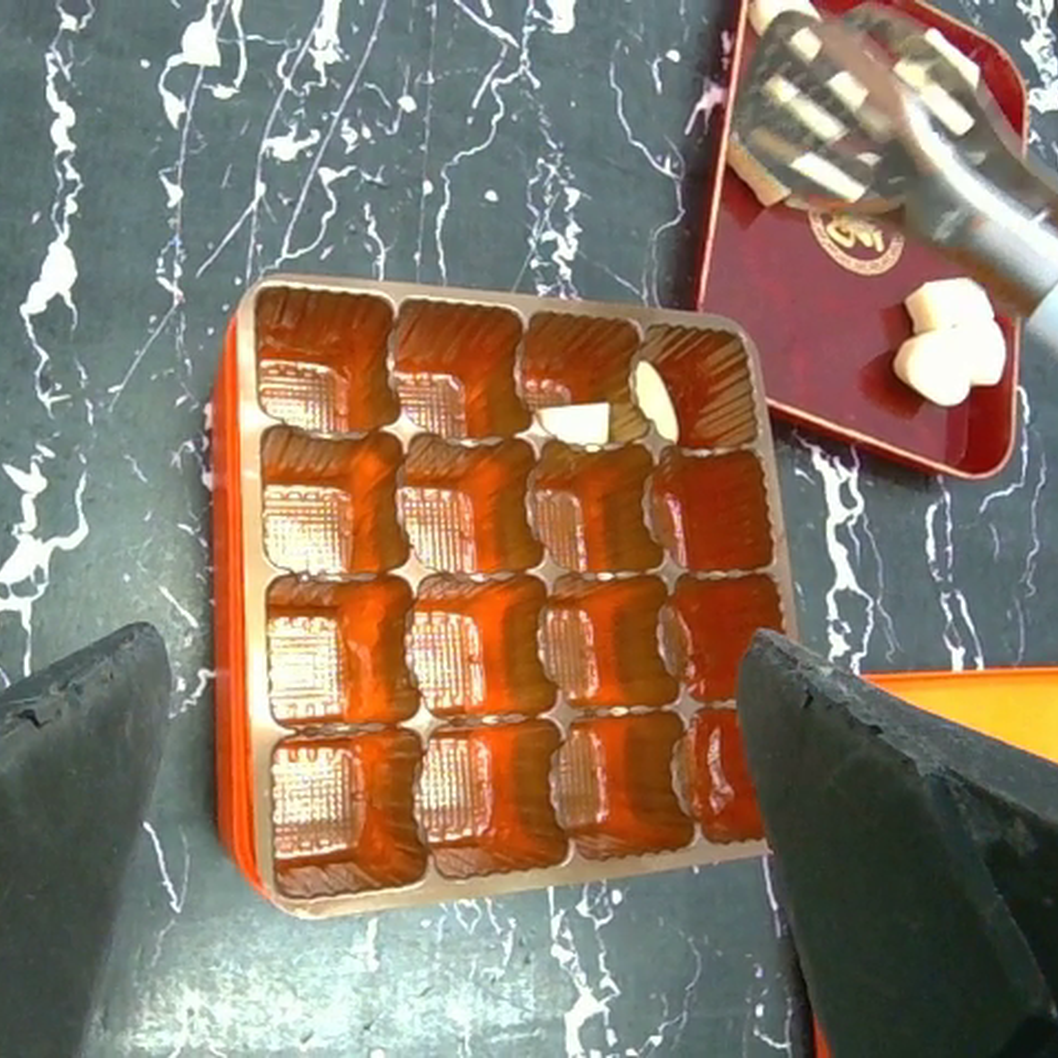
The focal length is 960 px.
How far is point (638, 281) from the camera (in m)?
0.40
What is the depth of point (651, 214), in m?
0.41
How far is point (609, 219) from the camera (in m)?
0.40
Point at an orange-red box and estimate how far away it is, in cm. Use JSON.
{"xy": [236, 554], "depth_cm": 26.7}
